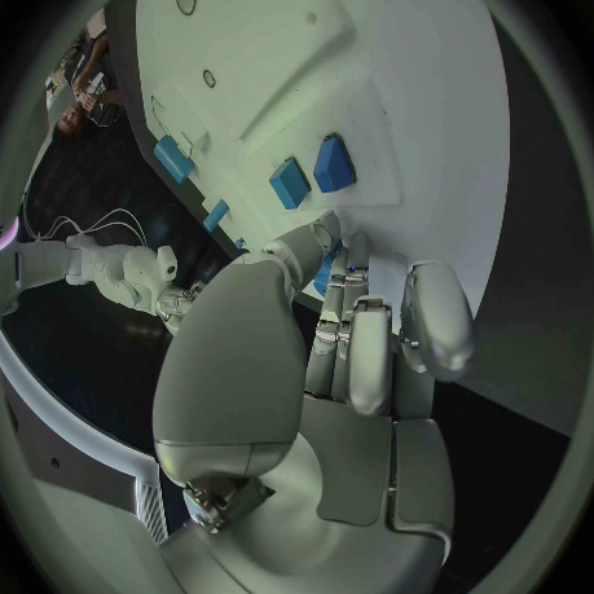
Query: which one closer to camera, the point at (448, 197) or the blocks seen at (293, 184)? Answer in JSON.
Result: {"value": "point at (448, 197)"}
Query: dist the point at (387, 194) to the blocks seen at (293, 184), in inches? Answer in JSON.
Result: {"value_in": 2}
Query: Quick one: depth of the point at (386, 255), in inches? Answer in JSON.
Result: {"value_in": 5}
